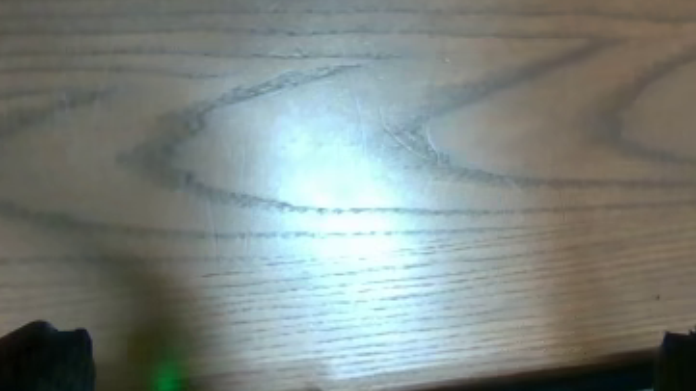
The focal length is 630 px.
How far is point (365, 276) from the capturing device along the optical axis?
32.1 cm

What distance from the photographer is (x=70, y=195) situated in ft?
0.916

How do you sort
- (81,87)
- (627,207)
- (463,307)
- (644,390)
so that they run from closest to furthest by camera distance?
(81,87), (627,207), (463,307), (644,390)

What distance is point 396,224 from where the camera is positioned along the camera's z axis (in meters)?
0.307

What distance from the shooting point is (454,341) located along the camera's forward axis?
1.153 ft

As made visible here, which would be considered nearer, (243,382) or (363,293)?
(363,293)

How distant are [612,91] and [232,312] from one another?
213 millimetres

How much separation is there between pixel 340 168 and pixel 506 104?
0.081 metres

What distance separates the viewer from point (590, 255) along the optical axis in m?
0.332

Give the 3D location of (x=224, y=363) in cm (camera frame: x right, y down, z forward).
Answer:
(-6.4, 8.7, 33.9)

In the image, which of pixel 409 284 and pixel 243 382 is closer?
pixel 409 284

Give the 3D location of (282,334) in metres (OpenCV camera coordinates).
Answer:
(-0.033, 0.071, 0.334)

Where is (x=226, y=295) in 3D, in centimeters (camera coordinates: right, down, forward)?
(-5.9, 4.9, 31.7)

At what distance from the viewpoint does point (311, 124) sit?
10.82 inches

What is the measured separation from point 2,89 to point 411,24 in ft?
0.546

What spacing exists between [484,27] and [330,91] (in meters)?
0.072

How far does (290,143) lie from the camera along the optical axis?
0.912 feet

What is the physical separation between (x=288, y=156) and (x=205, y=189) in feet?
0.132

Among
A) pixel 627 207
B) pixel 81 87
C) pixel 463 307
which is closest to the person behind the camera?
pixel 81 87

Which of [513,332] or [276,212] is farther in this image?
[513,332]

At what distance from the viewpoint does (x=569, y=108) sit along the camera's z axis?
0.936 feet

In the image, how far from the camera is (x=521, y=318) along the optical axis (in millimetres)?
350
